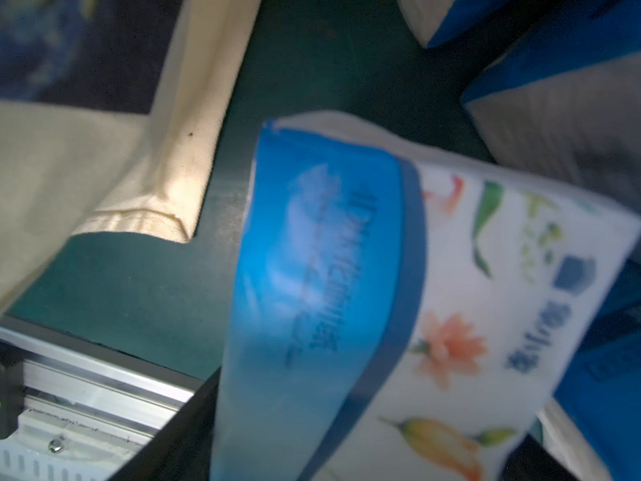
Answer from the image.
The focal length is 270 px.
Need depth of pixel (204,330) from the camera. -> roughly 16.7 centimetres
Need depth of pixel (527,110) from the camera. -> roughly 7.8 centimetres
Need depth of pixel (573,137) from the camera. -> roughly 6.8 centimetres
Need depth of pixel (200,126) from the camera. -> roughly 12.7 centimetres
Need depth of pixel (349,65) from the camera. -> roughly 11.7 centimetres
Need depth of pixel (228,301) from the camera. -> roughly 16.0 centimetres
